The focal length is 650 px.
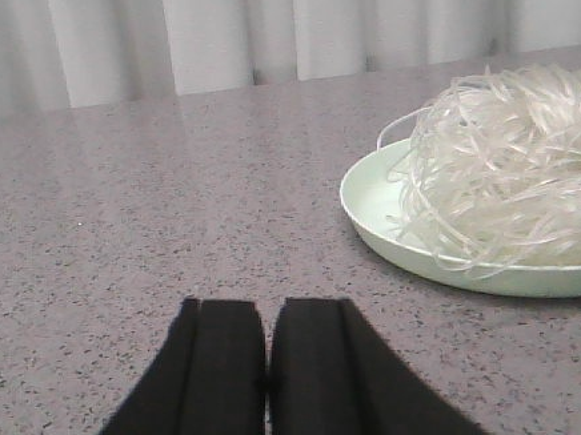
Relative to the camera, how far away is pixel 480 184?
28.6 centimetres

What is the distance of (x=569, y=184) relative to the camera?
0.881 feet

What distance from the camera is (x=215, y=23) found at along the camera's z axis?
0.668 metres

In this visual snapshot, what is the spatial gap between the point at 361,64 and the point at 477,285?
46.4 centimetres

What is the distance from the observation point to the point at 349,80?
667 millimetres

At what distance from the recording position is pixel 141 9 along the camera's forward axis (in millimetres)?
693

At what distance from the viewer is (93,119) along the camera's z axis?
640 mm

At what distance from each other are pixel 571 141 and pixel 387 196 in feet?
0.385

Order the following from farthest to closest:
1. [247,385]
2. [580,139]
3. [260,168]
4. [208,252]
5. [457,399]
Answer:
1. [260,168]
2. [208,252]
3. [580,139]
4. [457,399]
5. [247,385]

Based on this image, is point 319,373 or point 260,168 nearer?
point 319,373

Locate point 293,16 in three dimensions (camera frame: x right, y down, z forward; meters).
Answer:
(0.003, -0.211, 0.678)

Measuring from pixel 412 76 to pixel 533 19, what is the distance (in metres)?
0.162

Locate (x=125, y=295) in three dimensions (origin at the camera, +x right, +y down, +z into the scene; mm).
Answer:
(-80, 38, 317)

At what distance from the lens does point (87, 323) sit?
29.9cm

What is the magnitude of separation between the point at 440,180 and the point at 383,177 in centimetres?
9.6

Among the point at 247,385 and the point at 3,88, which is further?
the point at 3,88

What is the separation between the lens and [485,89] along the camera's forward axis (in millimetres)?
313

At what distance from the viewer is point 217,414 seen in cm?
8.3

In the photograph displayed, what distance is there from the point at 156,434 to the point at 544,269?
0.714 feet

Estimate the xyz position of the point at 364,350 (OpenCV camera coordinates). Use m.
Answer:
(0.011, 0.019, 0.096)

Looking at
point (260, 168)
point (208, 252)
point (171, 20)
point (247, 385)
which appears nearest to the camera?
point (247, 385)

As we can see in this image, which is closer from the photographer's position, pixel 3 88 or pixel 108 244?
pixel 108 244

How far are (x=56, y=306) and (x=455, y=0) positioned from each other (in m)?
0.528
